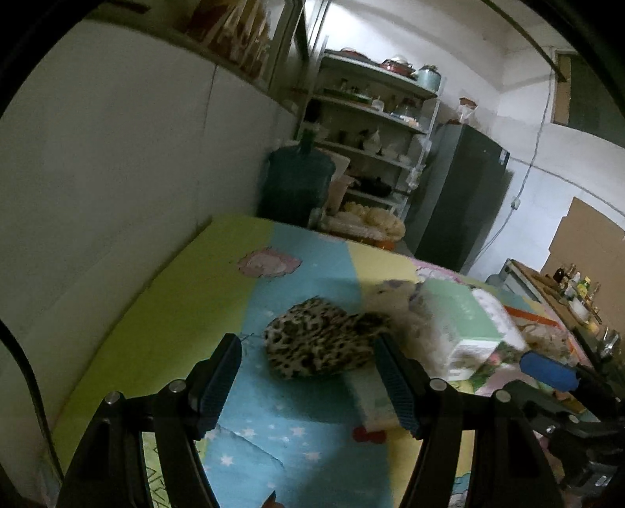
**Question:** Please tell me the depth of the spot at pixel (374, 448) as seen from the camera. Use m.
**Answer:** approx. 0.128 metres

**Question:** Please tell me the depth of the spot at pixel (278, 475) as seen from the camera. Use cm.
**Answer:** approx. 10.2 centimetres

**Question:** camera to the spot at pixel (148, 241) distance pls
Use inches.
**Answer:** approx. 8.8 inches

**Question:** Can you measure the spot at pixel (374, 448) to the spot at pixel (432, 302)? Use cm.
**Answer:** approx. 14.2 centimetres

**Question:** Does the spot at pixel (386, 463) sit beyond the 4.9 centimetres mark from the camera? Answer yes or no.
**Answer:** yes

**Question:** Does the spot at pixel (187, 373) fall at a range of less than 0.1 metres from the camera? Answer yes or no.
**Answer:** no

